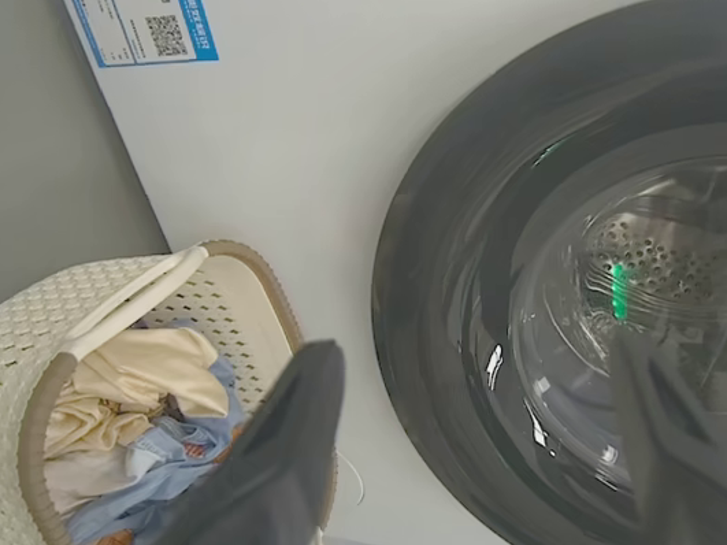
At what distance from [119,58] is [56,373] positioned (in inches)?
8.67

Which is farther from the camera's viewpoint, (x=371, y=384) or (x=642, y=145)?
(x=371, y=384)

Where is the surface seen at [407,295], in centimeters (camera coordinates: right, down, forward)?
(3.0, 1.5, 45.5)

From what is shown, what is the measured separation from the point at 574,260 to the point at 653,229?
0.191 feet

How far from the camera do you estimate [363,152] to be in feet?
1.46

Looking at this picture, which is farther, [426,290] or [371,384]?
[371,384]

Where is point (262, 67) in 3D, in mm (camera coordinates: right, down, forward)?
(-63, -130, 444)

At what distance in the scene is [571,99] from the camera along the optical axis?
1.123 ft

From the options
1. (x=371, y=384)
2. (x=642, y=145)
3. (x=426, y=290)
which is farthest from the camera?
(x=371, y=384)

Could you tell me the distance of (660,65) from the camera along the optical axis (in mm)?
316

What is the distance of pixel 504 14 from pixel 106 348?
13.31 inches

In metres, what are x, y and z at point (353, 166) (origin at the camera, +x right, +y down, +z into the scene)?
(-0.006, -0.070, 0.454)

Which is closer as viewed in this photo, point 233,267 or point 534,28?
point 534,28

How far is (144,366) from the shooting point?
0.49 metres

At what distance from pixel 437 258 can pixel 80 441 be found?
255mm

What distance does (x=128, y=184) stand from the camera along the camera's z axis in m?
0.56

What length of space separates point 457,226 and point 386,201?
63mm

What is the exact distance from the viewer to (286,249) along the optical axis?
519 millimetres

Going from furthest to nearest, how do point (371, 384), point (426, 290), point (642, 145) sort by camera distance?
point (371, 384) → point (426, 290) → point (642, 145)

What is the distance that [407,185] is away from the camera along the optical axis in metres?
0.42

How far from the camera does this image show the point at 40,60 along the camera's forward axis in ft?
1.62

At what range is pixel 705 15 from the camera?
1.007 ft

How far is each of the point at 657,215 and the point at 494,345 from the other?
0.471ft
